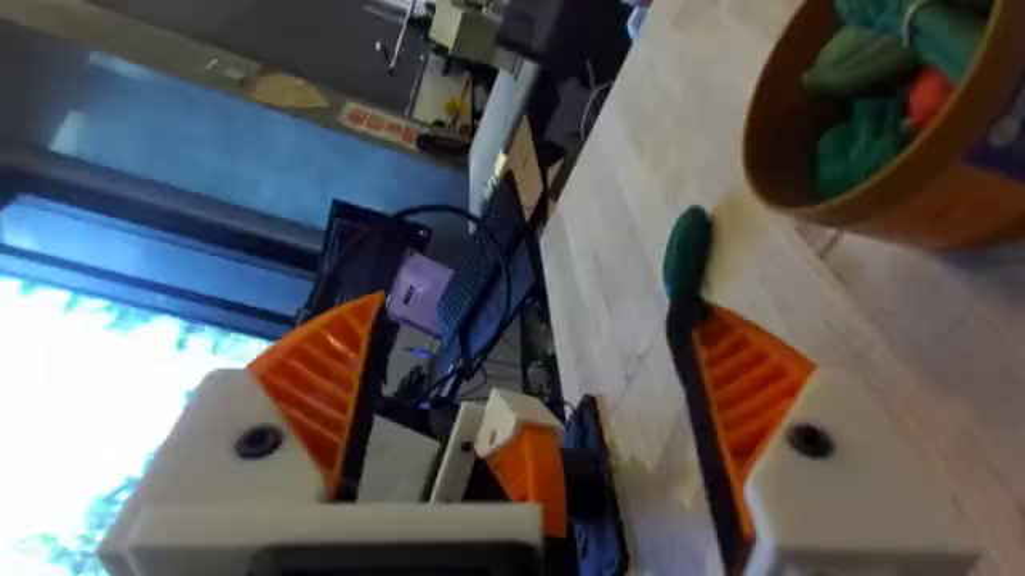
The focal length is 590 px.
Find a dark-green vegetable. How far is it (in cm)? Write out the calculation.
Location: (689, 253)
Edges: (665, 249), (707, 258)
Apparent span = √((707 − 665)² + (258 − 249)²) = 43 px
Real span ≈ 3.7 cm
Depth = focal length × real span / apparent span = 590 × 3.7 / 43 = 50.8 cm
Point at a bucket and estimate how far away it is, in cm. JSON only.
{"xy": [945, 176], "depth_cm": 22.9}
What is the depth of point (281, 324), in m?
3.49
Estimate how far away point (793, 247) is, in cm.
41.3
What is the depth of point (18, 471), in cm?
280.6
